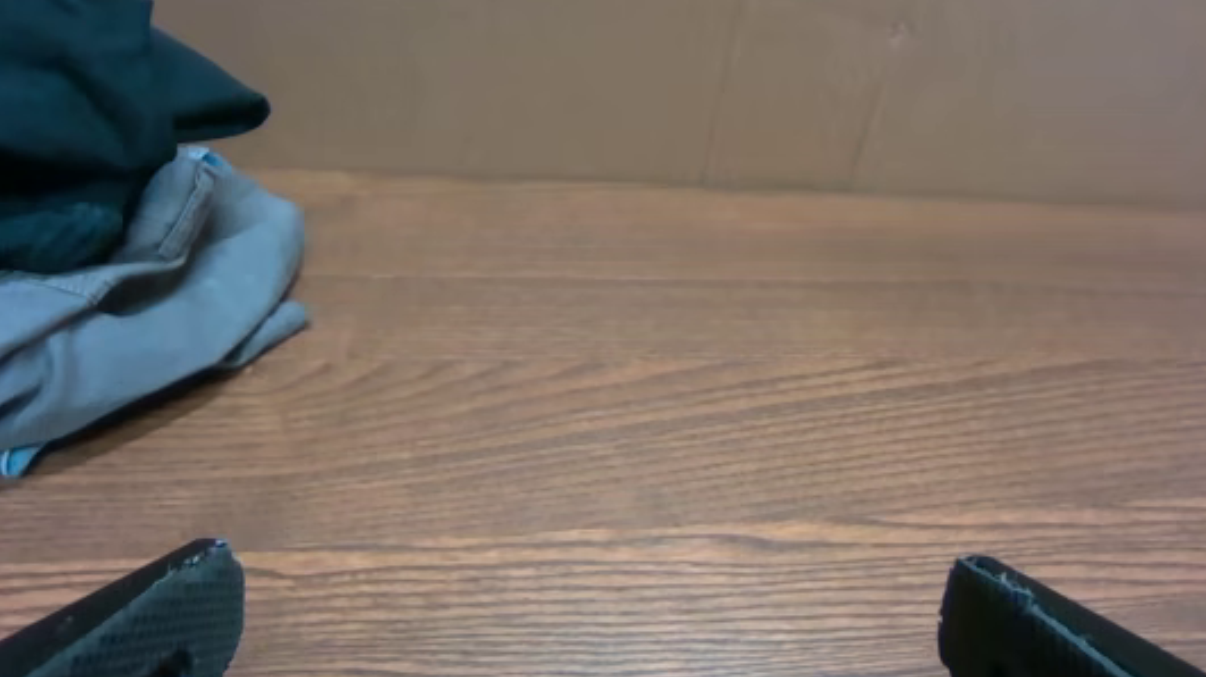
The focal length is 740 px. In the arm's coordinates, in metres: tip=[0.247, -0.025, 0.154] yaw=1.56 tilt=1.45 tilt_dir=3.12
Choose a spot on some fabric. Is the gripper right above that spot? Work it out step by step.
Fabric: pixel (12, 353)
Spot straight below the gripper: below the picture
Error right in the picture ~ -0.208 m
Error up in the picture ~ 0.162 m
Picture right, in the arm's axes = (cos(yaw), sin(yaw)) = (cos(1.56), sin(1.56)) = (0.011, 1.000)
Picture up, in the arm's axes = (-sin(yaw), cos(yaw)) = (-1.000, 0.011)
Move = error right * picture right + error up * picture up = -0.208 * (0.011, 1.000) + 0.162 * (-1.000, 0.011) = (-0.164, -0.206) m
Target = tip + move = (0.247, -0.025) + (-0.164, -0.206) = (0.083, -0.231) m
Distance to move = sqrt((-0.164)**2 + (-0.206)**2) = 0.263 m
Lined up (within 0.02 m)? 0.263 >= 0.02, so no
